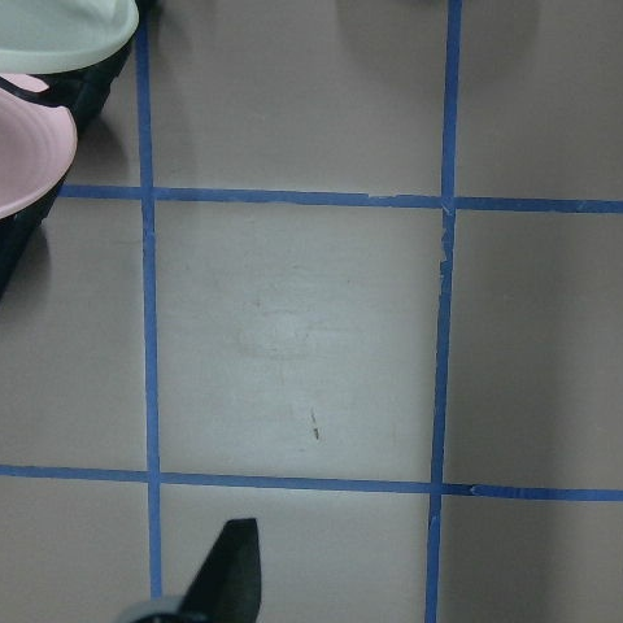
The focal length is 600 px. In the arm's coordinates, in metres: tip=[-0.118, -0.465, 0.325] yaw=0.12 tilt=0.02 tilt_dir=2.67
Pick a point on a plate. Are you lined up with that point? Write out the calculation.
Plate: pixel (24, 142)
Spot straight below the gripper: (417, 342)
Gap right in the image ≈ -0.284 m
Gap up in the image ≈ 0.161 m
Image right, in the arm's axes = (cos(yaw), sin(yaw)) = (cos(0.12), sin(0.12)) = (0.993, 0.120)
Image up, in the arm's axes = (-sin(yaw), cos(yaw)) = (-0.120, 0.993)
Move = gap right × image right + gap up × image up = -0.284 × (0.993, 0.120) + 0.161 × (-0.120, 0.993) = (-0.301, 0.126) m
Target = tip + move = (-0.118, -0.465) + (-0.301, 0.126) = (-0.419, -0.339) m
Distance to move = √((-0.301)² + 0.126²) = 0.326 m
Lined up (within 0.02 m)? 0.326 ≥ 0.02, so no
